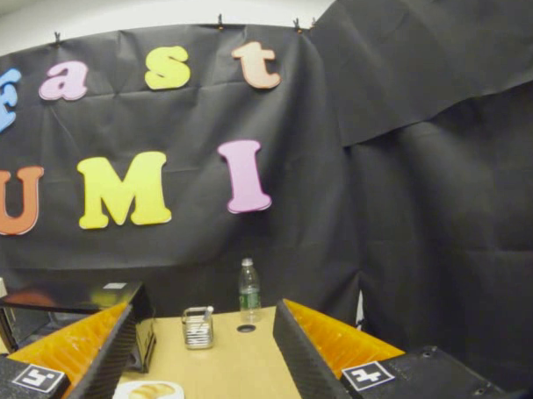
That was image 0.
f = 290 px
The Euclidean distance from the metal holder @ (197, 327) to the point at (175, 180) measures 60.3 cm.
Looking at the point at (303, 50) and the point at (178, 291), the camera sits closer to the point at (178, 291).
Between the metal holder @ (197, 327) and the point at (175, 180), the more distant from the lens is the point at (175, 180).
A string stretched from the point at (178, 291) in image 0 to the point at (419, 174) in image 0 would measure 89.1 cm.
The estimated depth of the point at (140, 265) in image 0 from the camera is 87.8 cm.
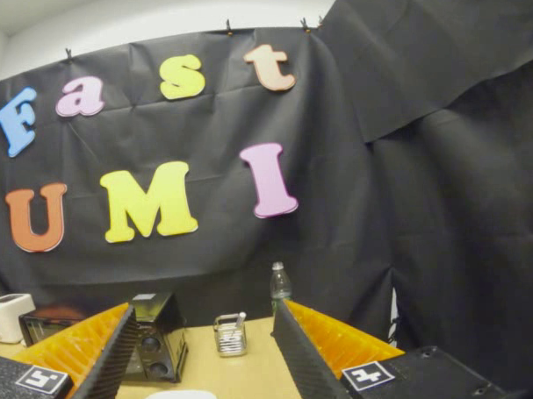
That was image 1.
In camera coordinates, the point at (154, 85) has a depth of 108.0 cm.
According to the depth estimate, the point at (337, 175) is 105.8 cm from the camera.
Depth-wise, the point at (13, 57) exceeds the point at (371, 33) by 45.8 cm.
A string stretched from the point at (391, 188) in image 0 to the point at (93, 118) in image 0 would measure 114.2 cm.
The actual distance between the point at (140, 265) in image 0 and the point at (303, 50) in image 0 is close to 136.8 cm.
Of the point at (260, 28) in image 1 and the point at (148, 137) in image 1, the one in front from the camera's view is the point at (148, 137) in image 1.
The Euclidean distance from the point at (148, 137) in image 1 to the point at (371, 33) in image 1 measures 104.8 cm.
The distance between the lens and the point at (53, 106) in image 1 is 94.9 cm.
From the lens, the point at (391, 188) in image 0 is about 87.7 cm away.
